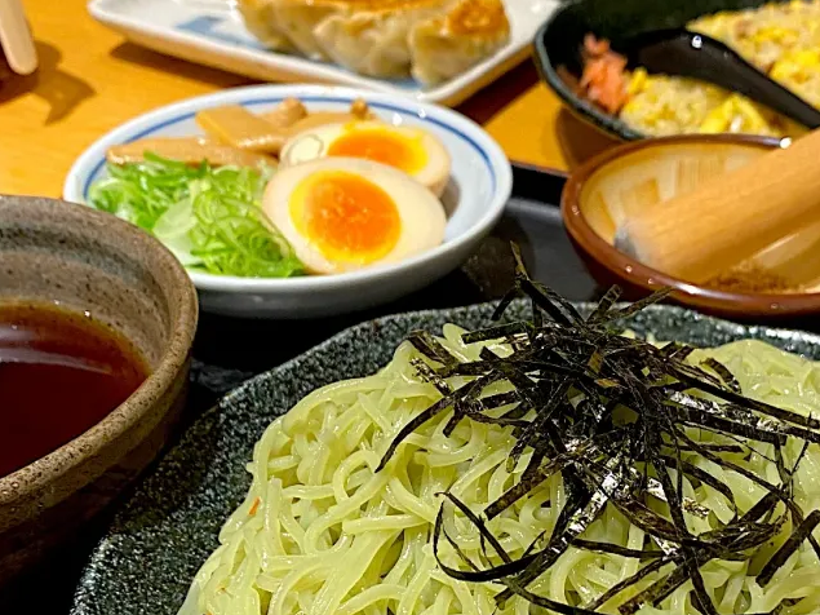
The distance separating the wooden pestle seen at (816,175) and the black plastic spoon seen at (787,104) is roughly 0.087 m.
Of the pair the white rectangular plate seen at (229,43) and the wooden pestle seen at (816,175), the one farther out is the white rectangular plate.
